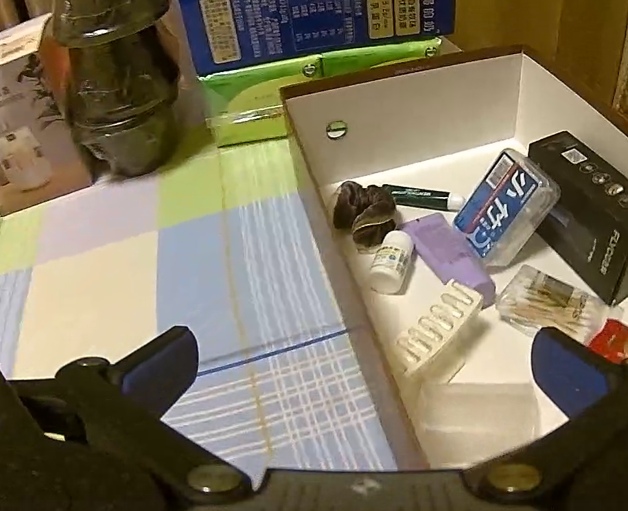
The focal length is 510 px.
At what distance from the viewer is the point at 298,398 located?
0.357 metres

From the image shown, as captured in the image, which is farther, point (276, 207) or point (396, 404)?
point (276, 207)

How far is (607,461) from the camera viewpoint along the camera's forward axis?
59 millimetres

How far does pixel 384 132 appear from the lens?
47.4cm

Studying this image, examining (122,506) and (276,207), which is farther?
(276,207)

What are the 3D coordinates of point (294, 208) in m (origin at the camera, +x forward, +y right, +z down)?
(0.492, -0.019, -0.045)

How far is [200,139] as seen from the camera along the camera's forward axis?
0.596m

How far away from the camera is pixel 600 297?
0.360 metres

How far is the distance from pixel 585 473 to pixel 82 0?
1.646ft

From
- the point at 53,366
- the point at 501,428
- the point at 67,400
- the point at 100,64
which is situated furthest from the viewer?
the point at 100,64

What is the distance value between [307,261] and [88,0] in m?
0.319

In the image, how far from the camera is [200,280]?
446mm

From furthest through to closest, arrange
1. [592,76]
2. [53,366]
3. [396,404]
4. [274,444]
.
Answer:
[592,76], [53,366], [274,444], [396,404]

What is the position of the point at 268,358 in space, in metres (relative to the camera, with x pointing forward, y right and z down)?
(0.383, -0.036, 0.078)

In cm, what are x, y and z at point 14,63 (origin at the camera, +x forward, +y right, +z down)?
(43.2, -31.3, -18.5)

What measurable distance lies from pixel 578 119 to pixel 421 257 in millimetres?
185

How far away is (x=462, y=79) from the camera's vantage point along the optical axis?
1.474 feet

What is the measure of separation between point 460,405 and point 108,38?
0.434 meters

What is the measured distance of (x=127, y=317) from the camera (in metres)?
0.426

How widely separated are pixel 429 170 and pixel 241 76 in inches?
8.60

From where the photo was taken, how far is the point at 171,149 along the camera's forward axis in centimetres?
57.3

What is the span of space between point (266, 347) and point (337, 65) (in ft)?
0.991

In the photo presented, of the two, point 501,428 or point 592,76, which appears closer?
point 501,428
